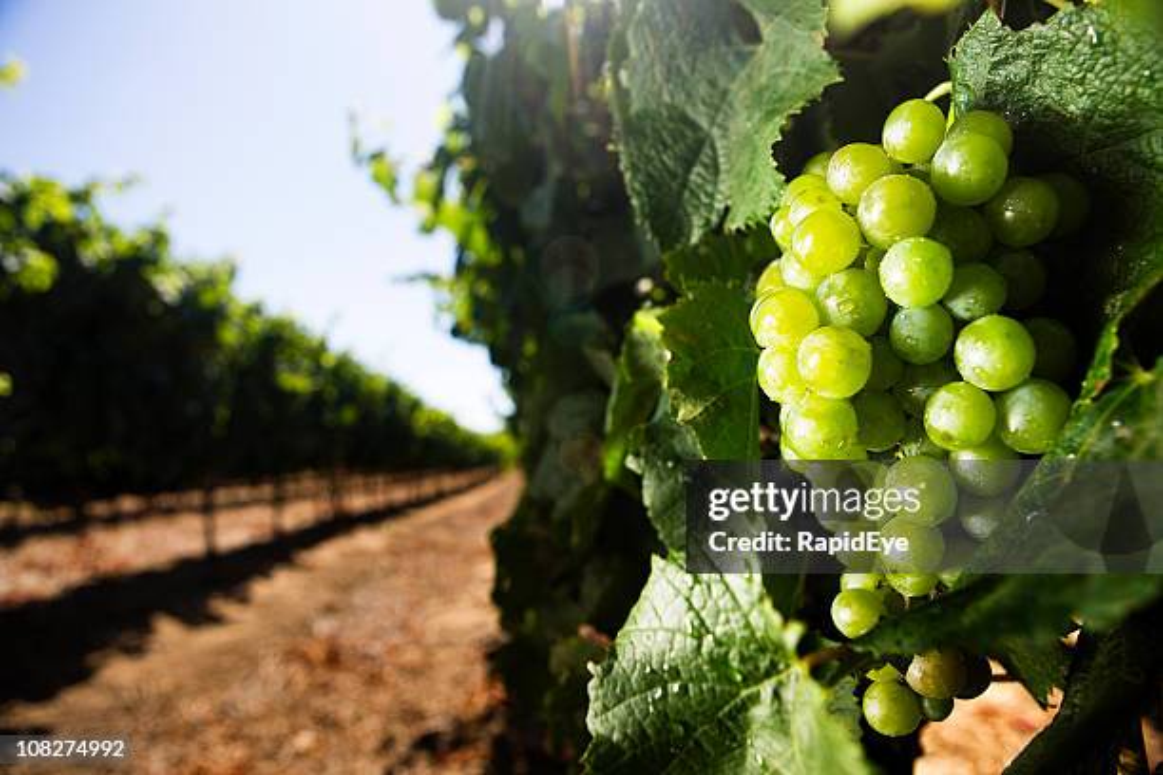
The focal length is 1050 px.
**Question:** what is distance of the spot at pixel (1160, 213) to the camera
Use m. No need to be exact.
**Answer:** 0.23 meters

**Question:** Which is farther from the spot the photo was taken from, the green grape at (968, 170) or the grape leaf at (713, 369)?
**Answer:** the grape leaf

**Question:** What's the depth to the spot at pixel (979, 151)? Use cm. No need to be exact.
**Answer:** 23 centimeters

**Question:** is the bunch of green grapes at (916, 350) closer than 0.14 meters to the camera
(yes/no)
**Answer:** no

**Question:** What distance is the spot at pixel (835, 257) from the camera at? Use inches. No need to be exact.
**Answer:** 10 inches

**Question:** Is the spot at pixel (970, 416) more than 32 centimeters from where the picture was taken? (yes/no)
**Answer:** no

